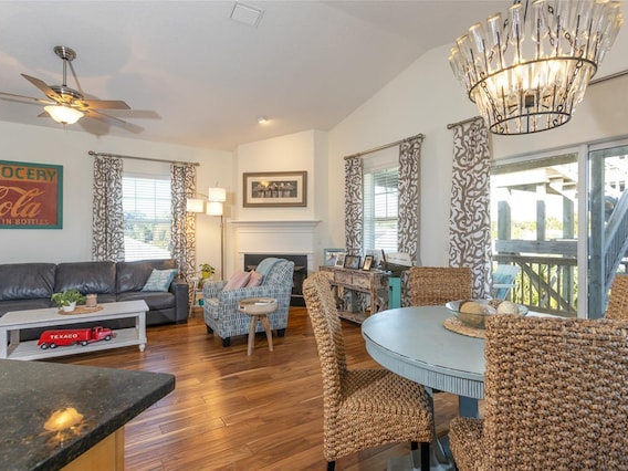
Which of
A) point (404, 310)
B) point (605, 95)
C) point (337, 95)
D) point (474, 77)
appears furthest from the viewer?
point (337, 95)

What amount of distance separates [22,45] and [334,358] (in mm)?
3921

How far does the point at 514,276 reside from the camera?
3266mm

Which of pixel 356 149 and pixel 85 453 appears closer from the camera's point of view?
pixel 85 453

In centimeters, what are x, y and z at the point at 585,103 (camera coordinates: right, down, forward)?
(214, -104, 256)

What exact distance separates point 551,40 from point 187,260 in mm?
5497

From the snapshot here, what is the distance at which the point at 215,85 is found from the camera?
4139mm

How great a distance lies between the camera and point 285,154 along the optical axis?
571 centimetres

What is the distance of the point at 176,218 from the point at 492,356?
5.64 m

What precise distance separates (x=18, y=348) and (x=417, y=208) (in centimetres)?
436

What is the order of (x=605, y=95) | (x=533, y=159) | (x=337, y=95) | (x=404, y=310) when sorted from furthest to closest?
(x=337, y=95) > (x=533, y=159) > (x=605, y=95) > (x=404, y=310)

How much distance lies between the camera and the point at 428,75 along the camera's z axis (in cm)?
393

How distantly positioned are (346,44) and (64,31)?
262 centimetres

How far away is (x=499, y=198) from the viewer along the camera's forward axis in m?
3.41

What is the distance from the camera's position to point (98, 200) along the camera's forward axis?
5.13m

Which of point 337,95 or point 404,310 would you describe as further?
point 337,95

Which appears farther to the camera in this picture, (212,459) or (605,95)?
(605,95)

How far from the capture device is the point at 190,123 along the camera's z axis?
501cm

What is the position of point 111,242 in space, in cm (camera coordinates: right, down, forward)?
(-303, 11, 520)

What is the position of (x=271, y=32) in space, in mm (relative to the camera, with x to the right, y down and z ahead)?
(-413, -2001, 3344)

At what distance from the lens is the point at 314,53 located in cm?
375

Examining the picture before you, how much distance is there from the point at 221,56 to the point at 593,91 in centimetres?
341

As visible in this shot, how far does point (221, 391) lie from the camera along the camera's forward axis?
2.63 meters
